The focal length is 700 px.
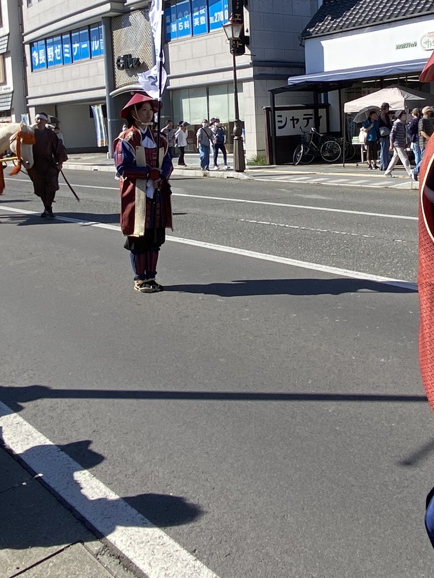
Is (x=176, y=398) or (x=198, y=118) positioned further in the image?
(x=198, y=118)

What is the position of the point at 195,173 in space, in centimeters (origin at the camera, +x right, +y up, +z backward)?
(-71, 387, -2268)

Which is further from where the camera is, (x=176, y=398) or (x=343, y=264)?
(x=343, y=264)

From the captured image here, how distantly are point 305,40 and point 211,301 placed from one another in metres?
19.7

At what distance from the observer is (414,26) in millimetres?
19542

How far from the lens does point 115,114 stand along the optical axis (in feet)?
107

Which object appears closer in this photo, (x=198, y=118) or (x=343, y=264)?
(x=343, y=264)

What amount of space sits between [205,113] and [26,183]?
8.22 m

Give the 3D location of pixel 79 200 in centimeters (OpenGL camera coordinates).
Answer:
(-312, 207, -1581)

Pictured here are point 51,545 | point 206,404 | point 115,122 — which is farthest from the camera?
point 115,122

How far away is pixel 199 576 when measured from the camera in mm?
2839

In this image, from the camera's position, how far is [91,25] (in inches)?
1292

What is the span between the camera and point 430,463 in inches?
138

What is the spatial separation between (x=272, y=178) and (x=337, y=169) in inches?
97.6

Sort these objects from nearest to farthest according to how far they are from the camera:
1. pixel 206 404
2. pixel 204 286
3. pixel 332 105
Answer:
pixel 206 404 < pixel 204 286 < pixel 332 105

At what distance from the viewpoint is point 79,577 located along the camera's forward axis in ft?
9.57

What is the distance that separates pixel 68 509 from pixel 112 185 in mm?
16772

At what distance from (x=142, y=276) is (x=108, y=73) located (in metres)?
27.5

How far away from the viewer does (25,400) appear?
184 inches

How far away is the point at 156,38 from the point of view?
23.4m

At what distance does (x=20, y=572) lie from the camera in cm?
299

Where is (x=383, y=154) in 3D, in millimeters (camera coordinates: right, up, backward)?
(4660, 3784, -18897)

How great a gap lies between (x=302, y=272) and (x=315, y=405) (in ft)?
11.0
